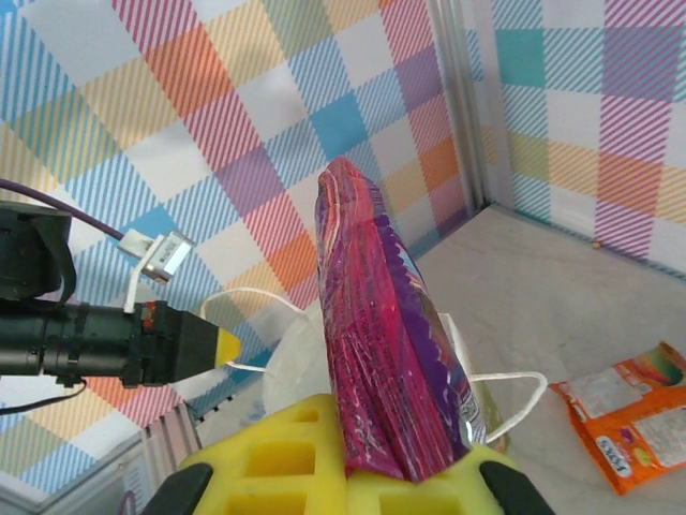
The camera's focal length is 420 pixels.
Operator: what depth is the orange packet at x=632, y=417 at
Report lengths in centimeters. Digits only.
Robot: 47.1
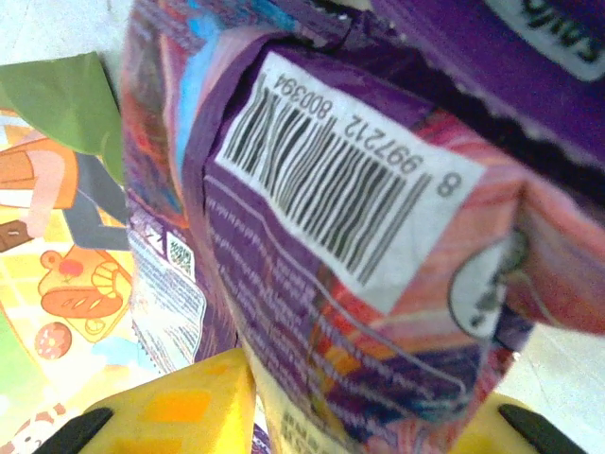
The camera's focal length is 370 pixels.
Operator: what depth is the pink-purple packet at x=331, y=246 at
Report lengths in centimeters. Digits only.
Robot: 5.4
